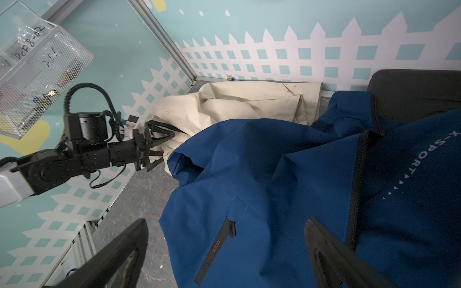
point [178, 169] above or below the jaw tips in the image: Above.
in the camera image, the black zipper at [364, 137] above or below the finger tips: Above.
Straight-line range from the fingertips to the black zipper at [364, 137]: 214 mm.
